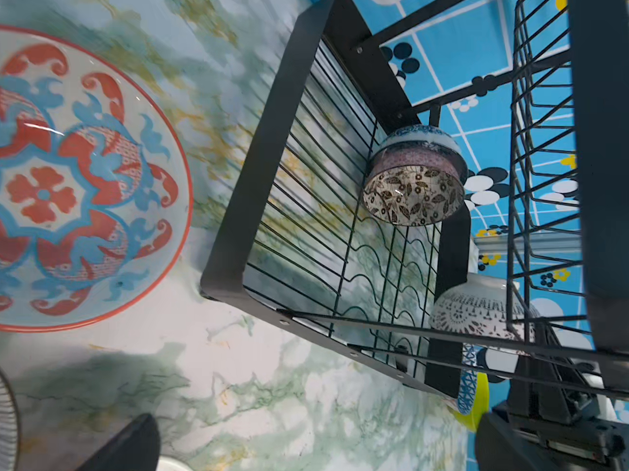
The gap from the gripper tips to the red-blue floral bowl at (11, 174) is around 20 centimetres.
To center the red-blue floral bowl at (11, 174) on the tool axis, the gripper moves 16 centimetres to the left and 4 centimetres up.
